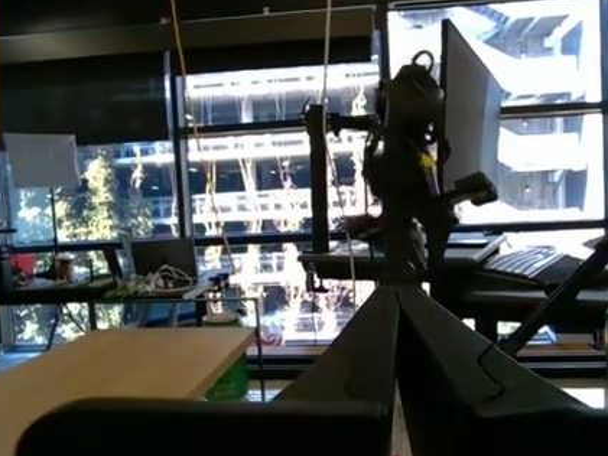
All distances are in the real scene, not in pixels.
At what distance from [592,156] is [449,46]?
8.485 ft

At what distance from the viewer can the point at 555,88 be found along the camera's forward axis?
9.860 ft

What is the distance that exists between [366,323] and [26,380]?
0.420 metres

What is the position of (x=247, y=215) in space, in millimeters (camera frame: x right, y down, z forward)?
(-384, -85, 3286)

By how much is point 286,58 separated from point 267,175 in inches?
31.45

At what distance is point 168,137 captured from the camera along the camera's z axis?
130.79 inches

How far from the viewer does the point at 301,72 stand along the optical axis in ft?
10.374

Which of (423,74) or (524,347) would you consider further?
(524,347)

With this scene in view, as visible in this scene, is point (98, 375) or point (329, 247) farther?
point (329, 247)

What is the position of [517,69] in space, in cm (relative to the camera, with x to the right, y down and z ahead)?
(143.9, -106.4, 303.6)

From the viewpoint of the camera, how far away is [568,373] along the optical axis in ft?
2.151

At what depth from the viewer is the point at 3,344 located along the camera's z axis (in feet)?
10.744

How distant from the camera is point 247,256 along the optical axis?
3310mm

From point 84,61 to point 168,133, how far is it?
79.1 centimetres

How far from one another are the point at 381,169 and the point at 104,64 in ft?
11.073

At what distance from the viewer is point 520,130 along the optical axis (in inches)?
120.82

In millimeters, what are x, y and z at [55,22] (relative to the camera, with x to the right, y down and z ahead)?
(-1721, -1431, 3346)

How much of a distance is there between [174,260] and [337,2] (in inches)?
77.78

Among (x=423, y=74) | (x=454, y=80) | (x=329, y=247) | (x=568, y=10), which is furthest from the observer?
(x=568, y=10)

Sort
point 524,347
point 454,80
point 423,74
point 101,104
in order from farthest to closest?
point 101,104 → point 454,80 → point 524,347 → point 423,74

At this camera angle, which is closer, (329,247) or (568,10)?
(329,247)

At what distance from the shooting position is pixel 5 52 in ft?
11.173

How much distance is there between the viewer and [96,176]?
133.82 inches
